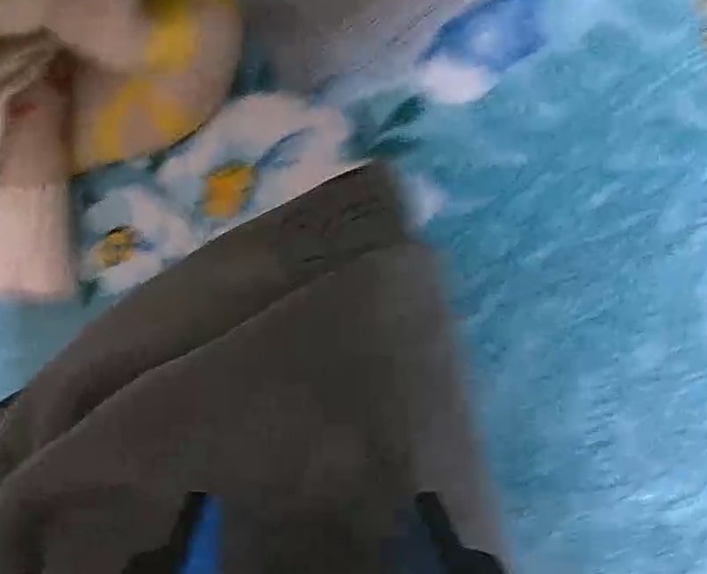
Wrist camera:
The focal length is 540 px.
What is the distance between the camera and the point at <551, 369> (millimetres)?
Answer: 128mm
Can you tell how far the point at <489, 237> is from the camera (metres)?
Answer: 0.133m
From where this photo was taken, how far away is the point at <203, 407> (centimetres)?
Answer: 14.1cm
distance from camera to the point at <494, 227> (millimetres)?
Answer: 133mm
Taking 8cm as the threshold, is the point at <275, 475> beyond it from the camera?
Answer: Yes
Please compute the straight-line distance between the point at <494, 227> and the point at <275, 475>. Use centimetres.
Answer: 8.6cm
